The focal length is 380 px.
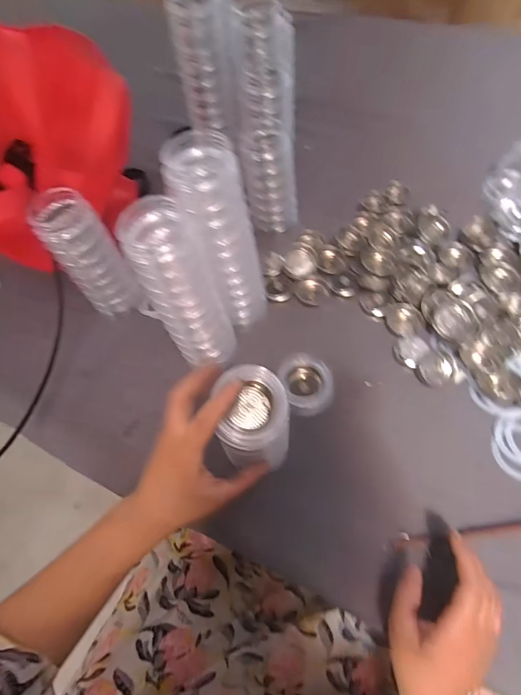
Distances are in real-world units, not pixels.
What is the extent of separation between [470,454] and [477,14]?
2122 millimetres

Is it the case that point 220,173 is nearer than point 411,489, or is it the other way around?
point 220,173

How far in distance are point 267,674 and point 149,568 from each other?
18.3cm

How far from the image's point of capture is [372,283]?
49.3 centimetres

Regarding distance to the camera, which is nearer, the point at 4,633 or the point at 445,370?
the point at 4,633

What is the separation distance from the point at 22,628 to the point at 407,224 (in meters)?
0.61

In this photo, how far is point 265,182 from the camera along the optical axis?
0.52 m

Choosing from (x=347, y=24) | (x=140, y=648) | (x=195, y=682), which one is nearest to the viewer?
(x=195, y=682)

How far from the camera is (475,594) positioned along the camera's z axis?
28.5 cm

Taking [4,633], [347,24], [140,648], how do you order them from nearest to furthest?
[4,633] → [140,648] → [347,24]

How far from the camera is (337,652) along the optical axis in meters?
0.43

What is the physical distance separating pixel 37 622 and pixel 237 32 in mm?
693

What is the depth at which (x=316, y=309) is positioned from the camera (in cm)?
50.6

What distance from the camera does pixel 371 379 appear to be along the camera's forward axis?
465mm

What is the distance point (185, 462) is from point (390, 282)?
0.35m

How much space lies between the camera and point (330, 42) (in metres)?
1.16

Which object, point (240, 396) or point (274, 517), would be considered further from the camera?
point (274, 517)

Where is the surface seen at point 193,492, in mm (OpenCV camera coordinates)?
(-53, 115, 300)

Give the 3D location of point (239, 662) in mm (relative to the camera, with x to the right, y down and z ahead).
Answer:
(-21, 327, 391)

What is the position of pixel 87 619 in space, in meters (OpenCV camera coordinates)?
(-0.138, 0.216, 0.300)

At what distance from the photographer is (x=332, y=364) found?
0.48 m

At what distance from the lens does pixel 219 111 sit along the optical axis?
0.57m
